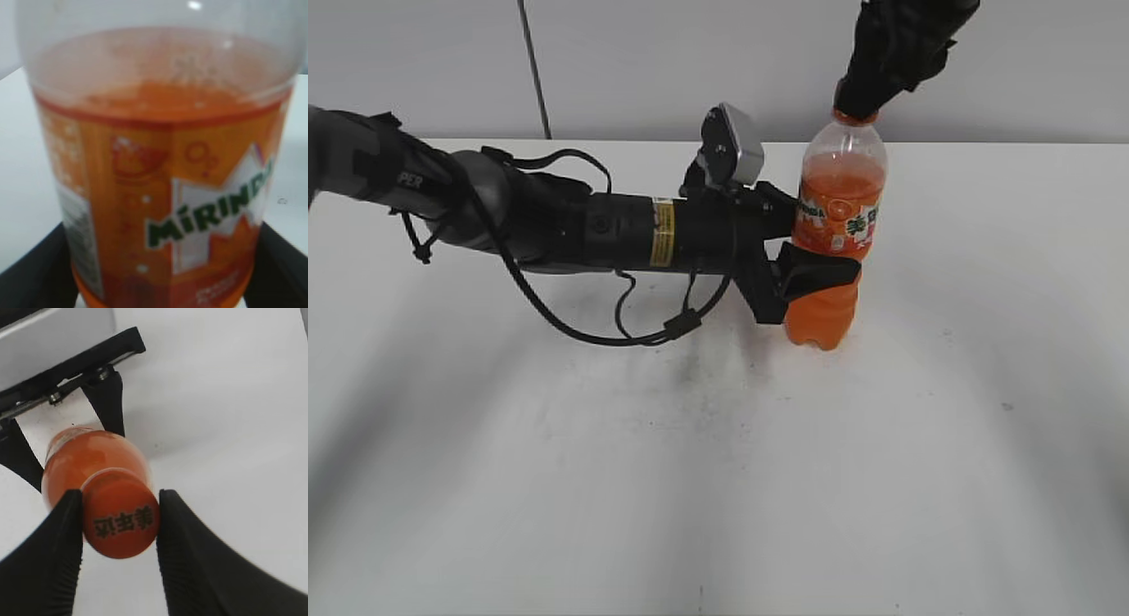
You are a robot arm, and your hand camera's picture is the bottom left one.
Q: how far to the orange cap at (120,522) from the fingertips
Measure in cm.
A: 0.8 centimetres.
